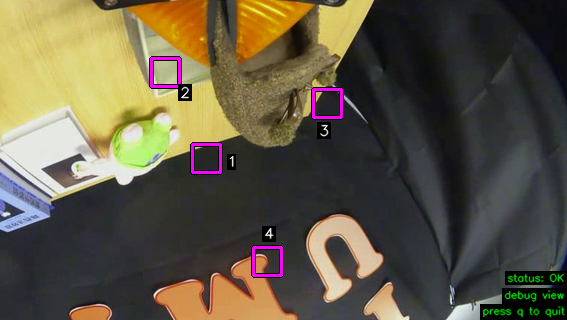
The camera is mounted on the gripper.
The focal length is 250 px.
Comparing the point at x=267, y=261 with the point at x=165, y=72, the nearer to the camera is the point at x=165, y=72.
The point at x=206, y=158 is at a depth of 78.3cm.
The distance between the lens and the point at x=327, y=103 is 108.4cm.
